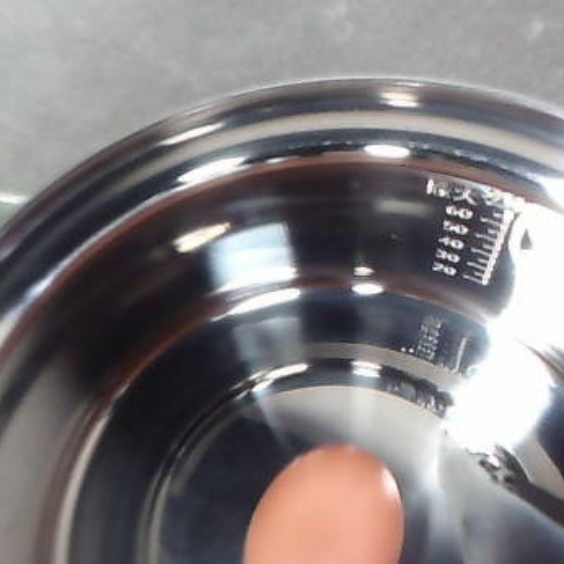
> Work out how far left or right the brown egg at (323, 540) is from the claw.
1.4 inches to the right
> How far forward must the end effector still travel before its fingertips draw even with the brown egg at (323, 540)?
2.0 inches
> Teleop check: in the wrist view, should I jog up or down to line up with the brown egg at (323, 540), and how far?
2.2 inches down
